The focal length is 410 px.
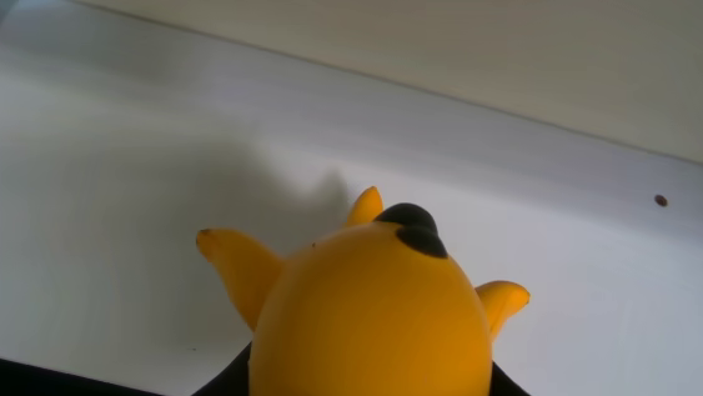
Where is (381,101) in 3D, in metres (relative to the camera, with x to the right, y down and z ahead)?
(0.018, -0.056, 0.240)

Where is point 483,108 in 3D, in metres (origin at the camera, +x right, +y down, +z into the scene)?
(0.080, -0.055, 0.250)

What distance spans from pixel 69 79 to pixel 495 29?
22.4 centimetres

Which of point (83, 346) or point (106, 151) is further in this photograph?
point (106, 151)

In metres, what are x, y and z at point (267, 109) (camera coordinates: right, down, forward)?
(-0.047, -0.049, 0.226)

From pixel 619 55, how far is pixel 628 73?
1.4 centimetres

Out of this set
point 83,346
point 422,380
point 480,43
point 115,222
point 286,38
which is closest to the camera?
point 422,380

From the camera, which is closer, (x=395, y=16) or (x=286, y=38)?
(x=395, y=16)

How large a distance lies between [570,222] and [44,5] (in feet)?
1.068

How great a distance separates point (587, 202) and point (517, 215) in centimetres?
4.6

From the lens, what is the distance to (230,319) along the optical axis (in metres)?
0.177

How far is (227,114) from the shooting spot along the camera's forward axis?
0.724ft

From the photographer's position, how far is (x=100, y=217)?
187 mm

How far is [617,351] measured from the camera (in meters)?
0.199

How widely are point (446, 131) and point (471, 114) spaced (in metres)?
0.022

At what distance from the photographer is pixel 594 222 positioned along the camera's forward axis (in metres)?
0.229

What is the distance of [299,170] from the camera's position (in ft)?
0.699

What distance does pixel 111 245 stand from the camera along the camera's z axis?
182 mm

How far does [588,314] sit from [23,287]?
0.871 feet

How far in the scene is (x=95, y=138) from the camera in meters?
0.203

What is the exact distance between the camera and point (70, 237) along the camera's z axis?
7.12 inches

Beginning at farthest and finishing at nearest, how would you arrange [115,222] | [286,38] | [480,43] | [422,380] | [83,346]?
[286,38]
[480,43]
[115,222]
[83,346]
[422,380]
